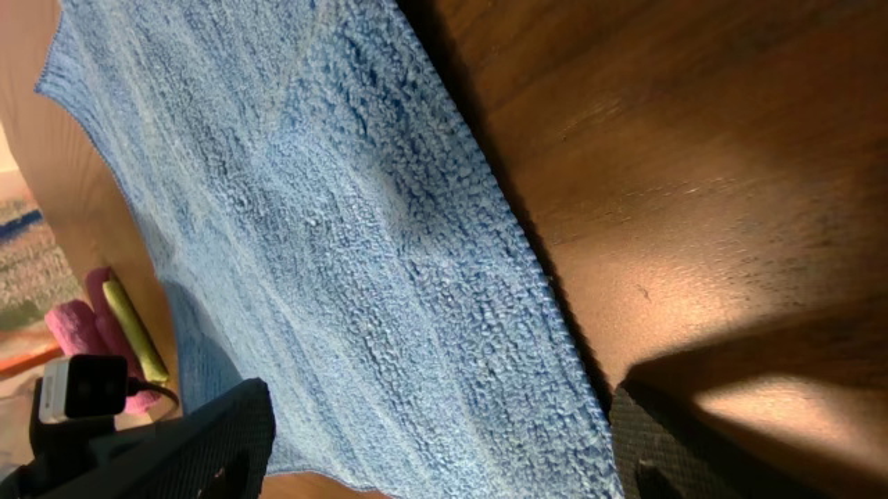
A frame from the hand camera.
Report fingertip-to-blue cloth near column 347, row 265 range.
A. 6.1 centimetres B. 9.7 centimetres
A
